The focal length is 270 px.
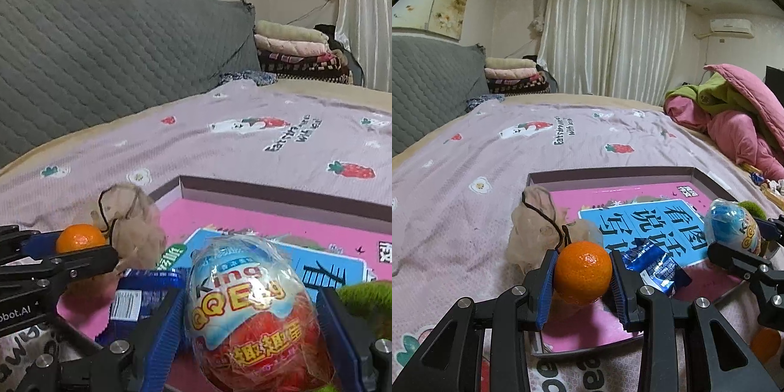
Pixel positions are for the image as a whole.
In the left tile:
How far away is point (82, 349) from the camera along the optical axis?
0.156 metres

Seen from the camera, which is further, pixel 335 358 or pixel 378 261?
pixel 378 261

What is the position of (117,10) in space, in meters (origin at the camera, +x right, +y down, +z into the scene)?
(-0.323, -0.671, 0.790)

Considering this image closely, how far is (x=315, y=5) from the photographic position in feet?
6.439

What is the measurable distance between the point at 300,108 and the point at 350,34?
2.037 meters

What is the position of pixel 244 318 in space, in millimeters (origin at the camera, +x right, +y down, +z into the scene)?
(15, 40, 81)

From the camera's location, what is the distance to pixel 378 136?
47.3 cm

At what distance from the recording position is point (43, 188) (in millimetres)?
422

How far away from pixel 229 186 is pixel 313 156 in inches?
7.51

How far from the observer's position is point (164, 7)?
0.968 meters

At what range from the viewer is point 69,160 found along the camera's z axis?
0.523 meters

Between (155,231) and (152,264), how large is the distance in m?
0.027

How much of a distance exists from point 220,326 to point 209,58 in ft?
4.502

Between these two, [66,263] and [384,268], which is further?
[384,268]

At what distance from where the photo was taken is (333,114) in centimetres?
62.6

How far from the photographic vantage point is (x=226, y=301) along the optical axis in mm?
86

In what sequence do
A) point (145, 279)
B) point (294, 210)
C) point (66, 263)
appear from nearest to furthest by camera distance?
point (66, 263) < point (145, 279) < point (294, 210)
